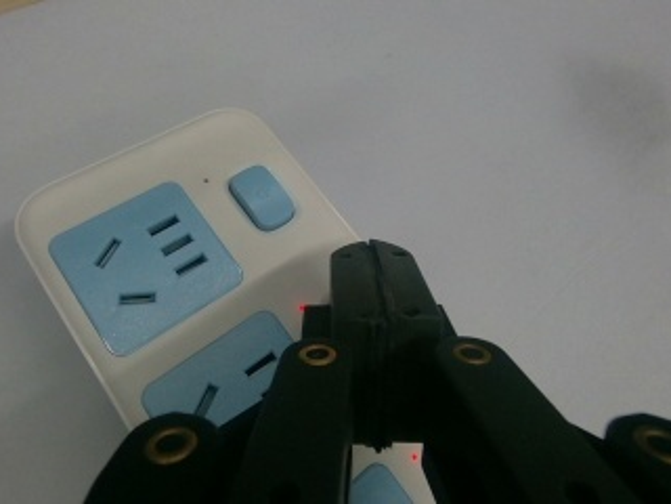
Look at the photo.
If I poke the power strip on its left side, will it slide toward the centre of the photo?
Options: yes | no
yes
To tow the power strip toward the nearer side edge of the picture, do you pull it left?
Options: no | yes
yes
